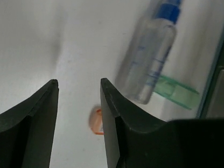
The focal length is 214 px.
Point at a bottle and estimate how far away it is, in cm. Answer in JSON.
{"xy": [150, 59], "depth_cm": 21.7}
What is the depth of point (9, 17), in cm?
18.5
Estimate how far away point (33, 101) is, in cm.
10.0
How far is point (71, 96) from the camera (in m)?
0.221
